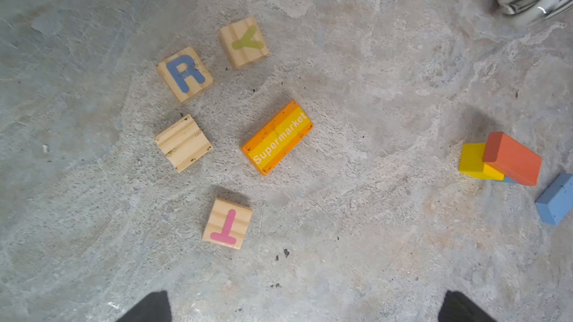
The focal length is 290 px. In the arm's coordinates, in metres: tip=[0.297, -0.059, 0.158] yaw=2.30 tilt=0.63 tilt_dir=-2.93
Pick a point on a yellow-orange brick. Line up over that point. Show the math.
Yellow-orange brick: pixel (278, 138)
Going straight down, the gripper lands at: (240, 223)
Gap right in the image ≈ 0.028 m
Gap up in the image ≈ 0.062 m
Image right, in the arm's axes = (cos(yaw), sin(yaw)) = (cos(2.30), sin(2.30)) = (-0.666, 0.746)
Image up, in the arm's axes = (-sin(yaw), cos(yaw)) = (-0.746, -0.666)
Move = gap right × image right + gap up × image up = 0.028 × (-0.666, 0.746) + 0.062 × (-0.746, -0.666) = (-0.065, -0.020) m
Goal = tip + move = (0.297, -0.059) + (-0.065, -0.020) = (0.232, -0.079) m
Distance to move = √((-0.065)² + (-0.020)²) = 0.068 m
Lined up before the move (within 0.02 m)? 0.068 ≥ 0.02, so no
